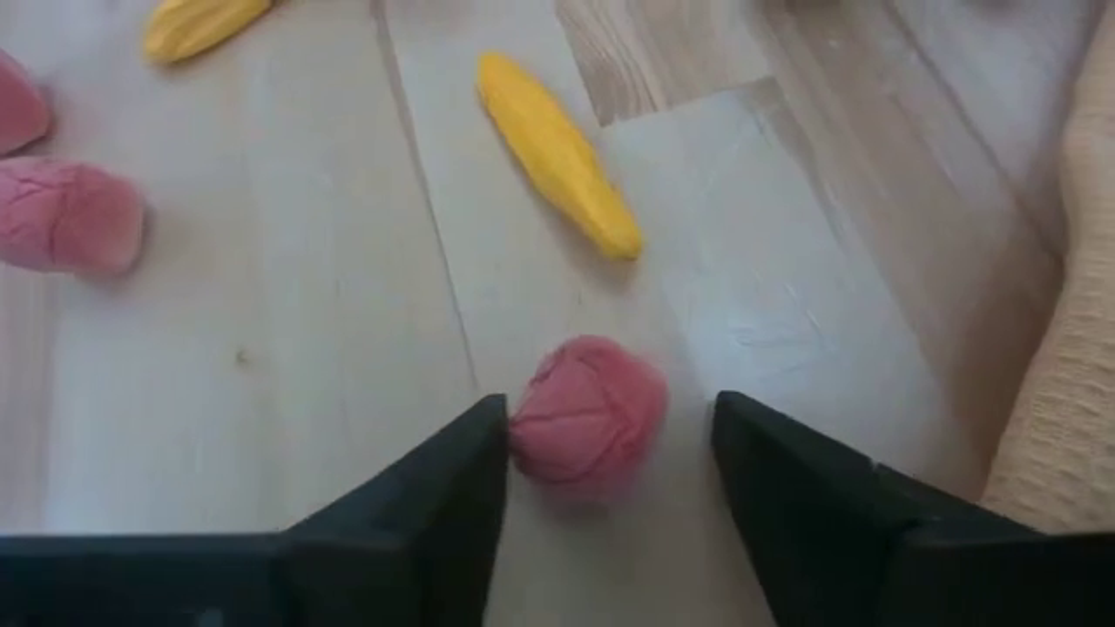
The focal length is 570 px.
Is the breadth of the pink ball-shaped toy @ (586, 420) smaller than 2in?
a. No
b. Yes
b
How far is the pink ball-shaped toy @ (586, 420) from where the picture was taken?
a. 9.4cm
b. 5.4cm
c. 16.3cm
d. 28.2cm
a
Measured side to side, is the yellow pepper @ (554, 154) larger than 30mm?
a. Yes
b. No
b
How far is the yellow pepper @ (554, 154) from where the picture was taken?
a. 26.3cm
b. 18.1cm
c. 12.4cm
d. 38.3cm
c
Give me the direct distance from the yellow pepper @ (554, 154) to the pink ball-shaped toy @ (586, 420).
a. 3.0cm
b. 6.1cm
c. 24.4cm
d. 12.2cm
b
